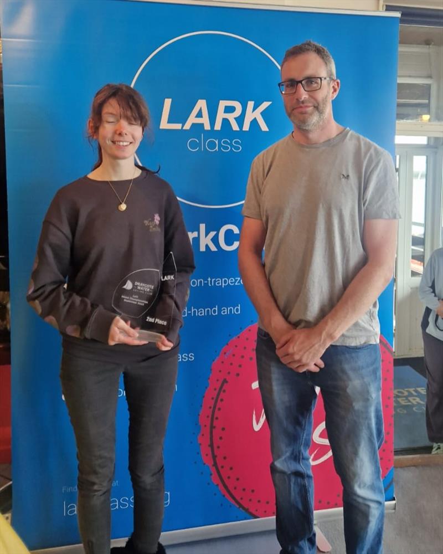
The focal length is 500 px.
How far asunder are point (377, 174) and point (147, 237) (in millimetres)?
711

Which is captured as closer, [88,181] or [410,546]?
[88,181]

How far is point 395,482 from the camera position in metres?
2.56

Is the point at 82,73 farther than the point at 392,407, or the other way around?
the point at 392,407

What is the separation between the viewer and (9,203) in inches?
70.3

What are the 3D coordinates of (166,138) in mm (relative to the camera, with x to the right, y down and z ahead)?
(-206, -516, 1877)

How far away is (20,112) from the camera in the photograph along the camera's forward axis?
174 centimetres

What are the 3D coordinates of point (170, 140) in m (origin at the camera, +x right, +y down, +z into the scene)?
(-0.19, -0.51, 1.88)

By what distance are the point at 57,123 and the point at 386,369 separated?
163cm

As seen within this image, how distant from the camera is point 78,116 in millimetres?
1799

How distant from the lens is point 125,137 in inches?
59.5

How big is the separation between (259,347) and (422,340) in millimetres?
1676

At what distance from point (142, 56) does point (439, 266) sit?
189 centimetres

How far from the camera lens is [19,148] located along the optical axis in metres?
1.76

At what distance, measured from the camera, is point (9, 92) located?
173 cm

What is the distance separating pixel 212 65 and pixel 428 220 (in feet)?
5.92

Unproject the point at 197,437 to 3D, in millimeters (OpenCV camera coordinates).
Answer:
(-98, 653, 2039)

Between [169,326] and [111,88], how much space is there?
743mm

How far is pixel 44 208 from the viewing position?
1.81 m

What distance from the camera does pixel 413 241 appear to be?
316 cm

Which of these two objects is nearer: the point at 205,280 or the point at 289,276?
the point at 289,276
